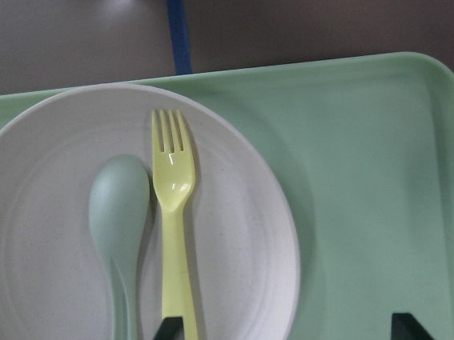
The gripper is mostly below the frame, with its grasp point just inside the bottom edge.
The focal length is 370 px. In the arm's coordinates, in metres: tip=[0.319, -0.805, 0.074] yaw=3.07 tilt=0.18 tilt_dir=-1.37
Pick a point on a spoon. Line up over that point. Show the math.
Spoon: at (120, 190)
Going straight down, the gripper lands at: (284, 304)
Offset right in the image ~ -0.093 m
Offset up in the image ~ 0.065 m
Image right, in the arm's axes = (cos(yaw), sin(yaw)) = (cos(3.07), sin(3.07)) = (-0.997, 0.072)
Image up, in the arm's axes = (-sin(yaw), cos(yaw)) = (-0.072, -0.997)
Move = offset right * image right + offset up * image up = -0.093 * (-0.997, 0.072) + 0.065 * (-0.072, -0.997) = (0.088, -0.072) m
New position = tip + move = (0.319, -0.805) + (0.088, -0.072) = (0.407, -0.877) m
Length of the move = sqrt(0.088**2 + (-0.072)**2) = 0.114 m
Lined up already (within 0.02 m)? 0.114 >= 0.02, so no
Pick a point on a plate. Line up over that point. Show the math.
Plate: at (56, 146)
Going straight down, the gripper lands at: (284, 304)
Offset right in the image ~ -0.132 m
Offset up in the image ~ 0.093 m
Image right, in the arm's axes = (cos(yaw), sin(yaw)) = (cos(3.07), sin(3.07)) = (-0.997, 0.072)
Image up, in the arm's axes = (-sin(yaw), cos(yaw)) = (-0.072, -0.997)
Move = offset right * image right + offset up * image up = -0.132 * (-0.997, 0.072) + 0.093 * (-0.072, -0.997) = (0.125, -0.102) m
New position = tip + move = (0.319, -0.805) + (0.125, -0.102) = (0.444, -0.907) m
Length of the move = sqrt(0.125**2 + (-0.102)**2) = 0.161 m
Lined up already (within 0.02 m)? 0.161 >= 0.02, so no
